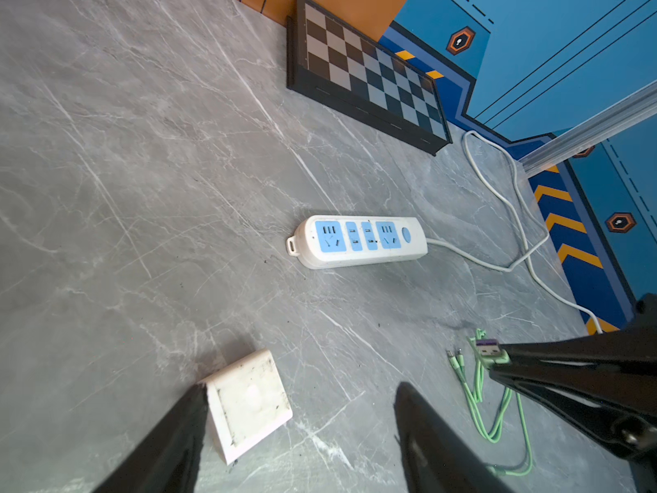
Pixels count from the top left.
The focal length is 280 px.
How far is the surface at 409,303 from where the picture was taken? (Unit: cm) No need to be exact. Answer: Approximately 37 cm.
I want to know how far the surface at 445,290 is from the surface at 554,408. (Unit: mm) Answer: Approximately 240 mm.
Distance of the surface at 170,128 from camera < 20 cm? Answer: No
